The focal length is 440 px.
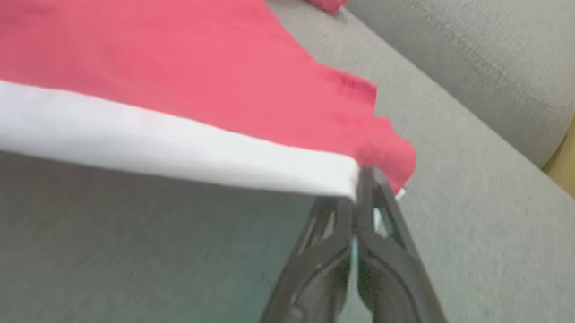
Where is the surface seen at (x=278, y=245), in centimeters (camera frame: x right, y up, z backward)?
(-0.3, -3.1, -16.8)

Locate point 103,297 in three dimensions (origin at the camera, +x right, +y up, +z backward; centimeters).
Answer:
(-5.4, -4.0, -14.0)

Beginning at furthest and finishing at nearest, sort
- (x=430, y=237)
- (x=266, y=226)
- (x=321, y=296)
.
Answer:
(x=430, y=237)
(x=266, y=226)
(x=321, y=296)

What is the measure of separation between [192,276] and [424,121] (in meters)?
0.165

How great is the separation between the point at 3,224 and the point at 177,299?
0.055 m

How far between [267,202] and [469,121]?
18.0cm

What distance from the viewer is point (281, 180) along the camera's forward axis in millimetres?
100

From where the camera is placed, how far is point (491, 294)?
0.194 m

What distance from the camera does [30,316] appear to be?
0.434 feet

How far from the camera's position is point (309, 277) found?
0.245ft

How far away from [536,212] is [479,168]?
0.044m

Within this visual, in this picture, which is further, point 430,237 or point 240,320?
point 430,237

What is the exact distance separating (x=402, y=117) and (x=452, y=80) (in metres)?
0.211

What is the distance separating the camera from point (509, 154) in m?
0.287

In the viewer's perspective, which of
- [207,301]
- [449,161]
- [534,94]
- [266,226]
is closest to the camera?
[207,301]

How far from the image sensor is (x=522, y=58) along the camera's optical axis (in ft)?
1.376

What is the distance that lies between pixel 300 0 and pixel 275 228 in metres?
0.163

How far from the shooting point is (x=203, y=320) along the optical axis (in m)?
0.146

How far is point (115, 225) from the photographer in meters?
0.152

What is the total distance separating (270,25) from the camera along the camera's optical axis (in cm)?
21.9

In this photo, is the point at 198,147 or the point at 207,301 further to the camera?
the point at 207,301

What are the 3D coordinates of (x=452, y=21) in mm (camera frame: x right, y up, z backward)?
(162, 139, -413)

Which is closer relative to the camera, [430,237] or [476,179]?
[430,237]
